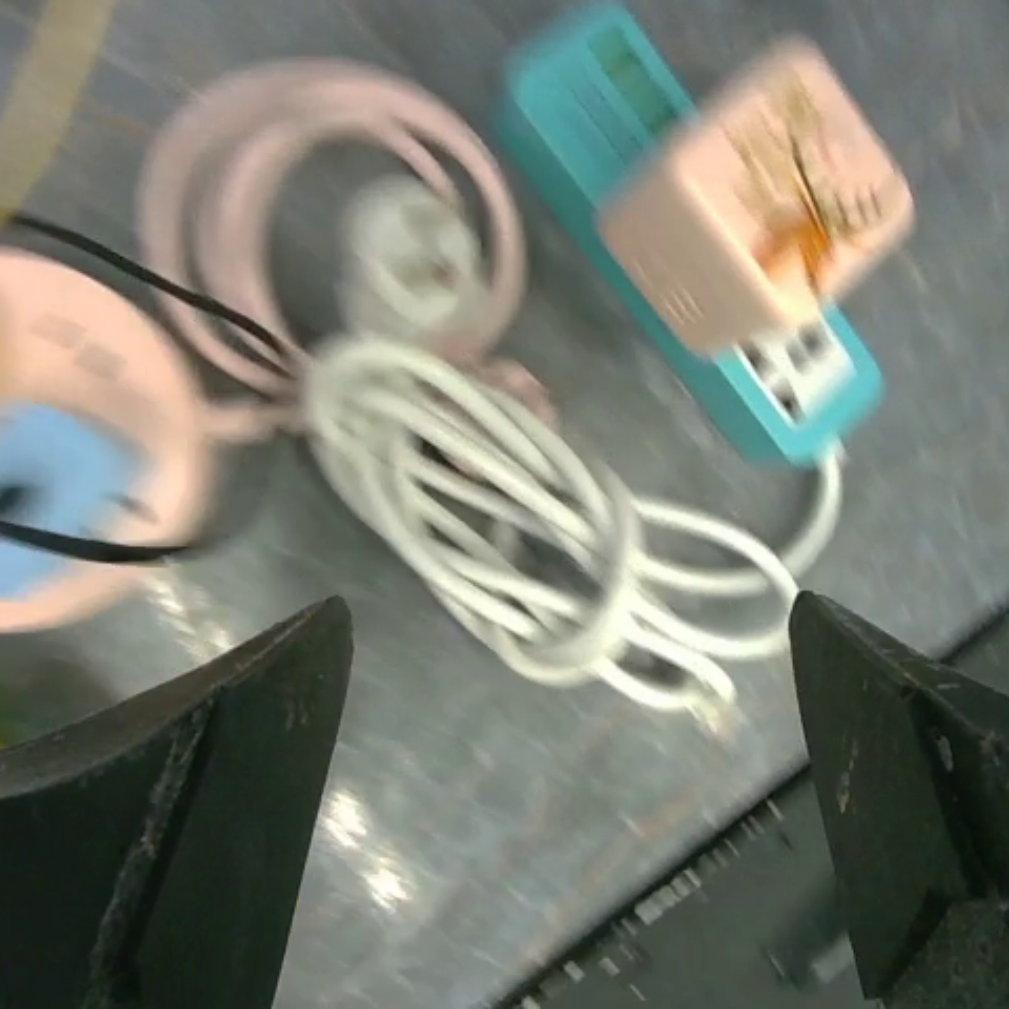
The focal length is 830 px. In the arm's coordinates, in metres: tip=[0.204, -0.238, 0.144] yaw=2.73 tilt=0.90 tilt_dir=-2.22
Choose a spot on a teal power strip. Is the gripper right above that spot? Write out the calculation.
Teal power strip: at (577, 127)
Going straight down, the gripper lands at: (469, 561)
Offset right in the picture: about 0.033 m
Offset up in the picture: about 0.135 m
Picture right, in the arm's axes = (cos(yaw), sin(yaw)) = (cos(2.73), sin(2.73)) = (-0.916, 0.400)
Picture up, in the arm's axes = (-sin(yaw), cos(yaw)) = (-0.400, -0.916)
Move = offset right * picture right + offset up * picture up = 0.033 * (-0.916, 0.400) + 0.135 * (-0.400, -0.916) = (-0.084, -0.110) m
Target = tip + move = (0.204, -0.238) + (-0.084, -0.110) = (0.120, -0.348) m
Distance to move = sqrt((-0.084)^2 + (-0.110)^2) = 0.138 m
Lined up (within 0.02 m)? 0.138 >= 0.02, so no
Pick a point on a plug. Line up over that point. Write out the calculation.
Plug: at (413, 282)
Going straight down, the gripper lands at: (469, 561)
Offset right in the picture: about -0.020 m
Offset up in the picture: about 0.074 m
Picture right, in the arm's axes = (cos(yaw), sin(yaw)) = (cos(2.73), sin(2.73)) = (-0.916, 0.400)
Picture up, in the arm's axes = (-sin(yaw), cos(yaw)) = (-0.400, -0.916)
Move = offset right * picture right + offset up * picture up = -0.020 * (-0.916, 0.400) + 0.074 * (-0.400, -0.916) = (-0.011, -0.076) m
Target = tip + move = (0.204, -0.238) + (-0.011, -0.076) = (0.193, -0.314) m
Distance to move = sqrt((-0.011)^2 + (-0.076)^2) = 0.077 m
Lined up already (within 0.02 m)? 0.077 >= 0.02, so no
